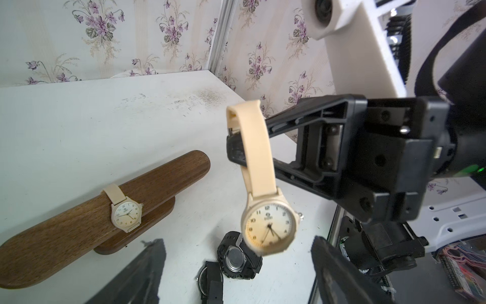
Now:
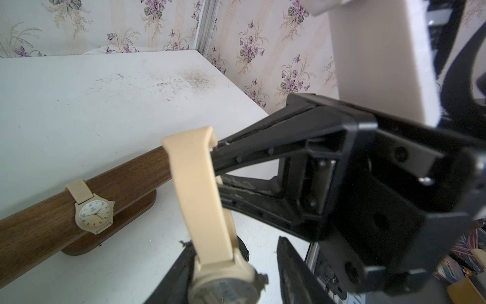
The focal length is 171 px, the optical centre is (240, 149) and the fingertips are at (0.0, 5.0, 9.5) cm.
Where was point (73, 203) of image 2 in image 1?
[110, 204]
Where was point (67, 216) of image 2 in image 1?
[104, 215]
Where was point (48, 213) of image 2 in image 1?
[89, 212]
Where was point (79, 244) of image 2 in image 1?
[109, 243]
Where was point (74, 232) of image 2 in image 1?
[109, 229]
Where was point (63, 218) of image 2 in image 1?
[101, 217]
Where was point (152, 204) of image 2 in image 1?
[171, 210]
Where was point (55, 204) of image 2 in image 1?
[95, 205]
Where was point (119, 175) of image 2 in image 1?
[146, 181]
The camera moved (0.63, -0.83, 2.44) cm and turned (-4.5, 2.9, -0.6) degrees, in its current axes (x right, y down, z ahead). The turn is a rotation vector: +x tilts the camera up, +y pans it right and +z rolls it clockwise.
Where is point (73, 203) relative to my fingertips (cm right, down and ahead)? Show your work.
In image 1: (110, 204)
Lens distortion: small
Without the rotation = (110, 204) rotated by (4.5, -2.9, 0.6) degrees = (98, 190)
Shift in x = 98 - 73 = 25 px
Pixels from centre = 98 - 240 = -142 px
Depth = (focal length * move right - pixels from centre * move ahead) / shift = (171 * 0.63 - (-142) * 2.44) / 25 = (107.73 - (-346.48)) / 25 = 454.21 / 25 = 18.2 cm
Right of the camera: about -17.8 cm
Down from the camera: about 5.4 cm
Offset = (right, down, depth) - fingertips = (-17.8, 5.4, 18.2) - (0.0, 5.0, 9.5) = (-17.8, 0.4, 8.7) cm
Would the fingertips close on that exact spot? no
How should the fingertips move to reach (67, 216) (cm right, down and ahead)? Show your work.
In image 1: (104, 215)
Lens distortion: small
Without the rotation = (104, 215) rotated by (4.5, -2.9, 0.6) degrees = (93, 201)
Shift in x = 93 - 67 = 26 px
Pixels from centre = 93 - 240 = -147 px
Depth = (focal length * move right - pixels from centre * move ahead) / shift = (171 * 0.63 - (-147) * 2.44) / 26 = (107.73 - (-358.68)) / 26 = 466.41 / 26 = 17.9 cm
Right of the camera: about -18.2 cm
Down from the camera: about 6.6 cm
Offset = (right, down, depth) - fingertips = (-18.2, 6.6, 17.9) - (0.0, 5.0, 9.5) = (-18.2, 1.6, 8.4) cm
Would the fingertips close on that exact spot? no
